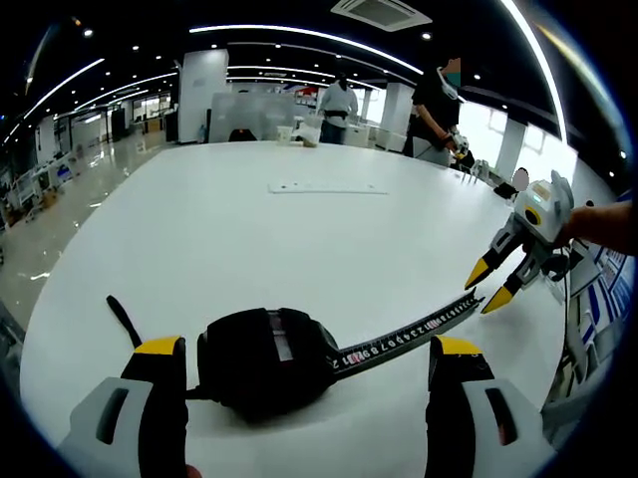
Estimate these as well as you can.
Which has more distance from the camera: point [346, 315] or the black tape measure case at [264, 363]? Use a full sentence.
Between the black tape measure case at [264, 363] and point [346, 315], the more distant from the lens is point [346, 315].
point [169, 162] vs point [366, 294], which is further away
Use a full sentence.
Of point [169, 162] and point [366, 294], the one sitting further away is point [169, 162].
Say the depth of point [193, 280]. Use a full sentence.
Point [193, 280] lies at roughly 218 millimetres from the camera.
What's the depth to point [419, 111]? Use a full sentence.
Judging by eye, point [419, 111] is 1117 millimetres from the camera.
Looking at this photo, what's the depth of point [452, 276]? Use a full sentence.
The z-distance from the camera to point [452, 276] is 284 millimetres.
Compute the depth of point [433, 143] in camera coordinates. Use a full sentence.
In this image, the depth of point [433, 143] is roughly 1185 millimetres.
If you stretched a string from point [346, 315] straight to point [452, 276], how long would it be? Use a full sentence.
A straight line from point [346, 315] to point [452, 276] would be 203 millimetres long.
